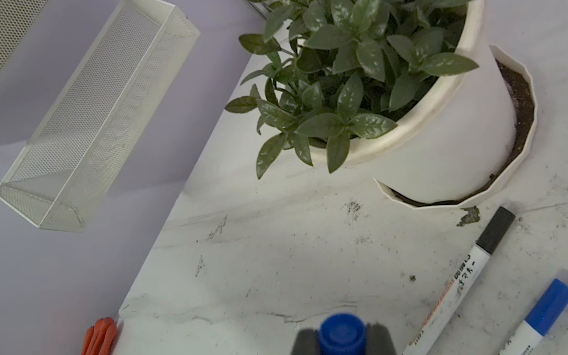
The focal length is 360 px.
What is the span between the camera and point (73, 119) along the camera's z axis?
23.80 inches

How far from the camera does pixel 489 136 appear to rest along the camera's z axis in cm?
24.0

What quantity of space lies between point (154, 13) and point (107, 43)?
0.289 ft

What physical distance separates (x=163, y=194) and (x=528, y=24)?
2.142 ft

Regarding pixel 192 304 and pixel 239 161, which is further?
pixel 239 161

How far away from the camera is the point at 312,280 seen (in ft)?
1.275

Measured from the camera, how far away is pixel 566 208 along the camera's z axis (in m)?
0.233

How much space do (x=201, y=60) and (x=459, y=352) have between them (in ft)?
2.089

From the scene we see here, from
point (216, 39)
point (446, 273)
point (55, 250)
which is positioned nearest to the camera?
point (446, 273)

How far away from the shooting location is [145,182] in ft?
2.333

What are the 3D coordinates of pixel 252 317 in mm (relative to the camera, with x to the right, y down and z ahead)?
(-32, 149, 438)

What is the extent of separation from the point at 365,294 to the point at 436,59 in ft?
0.743

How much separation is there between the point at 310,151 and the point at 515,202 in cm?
17.9

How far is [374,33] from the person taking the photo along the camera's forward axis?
0.597ft

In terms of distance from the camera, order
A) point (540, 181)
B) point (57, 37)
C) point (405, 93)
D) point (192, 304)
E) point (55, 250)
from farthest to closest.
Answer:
point (55, 250) > point (57, 37) > point (192, 304) > point (540, 181) > point (405, 93)

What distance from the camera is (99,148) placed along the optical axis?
0.517 metres

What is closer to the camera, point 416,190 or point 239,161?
point 416,190

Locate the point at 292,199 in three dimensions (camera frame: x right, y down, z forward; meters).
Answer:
(0.014, 0.025, 0.463)

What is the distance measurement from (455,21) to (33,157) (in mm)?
620

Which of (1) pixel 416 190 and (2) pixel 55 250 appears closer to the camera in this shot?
(1) pixel 416 190

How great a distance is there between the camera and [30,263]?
64.9cm

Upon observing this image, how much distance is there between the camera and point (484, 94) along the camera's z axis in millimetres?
218

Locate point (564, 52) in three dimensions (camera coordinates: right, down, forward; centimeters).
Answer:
(24.1, -10.0, 26.5)
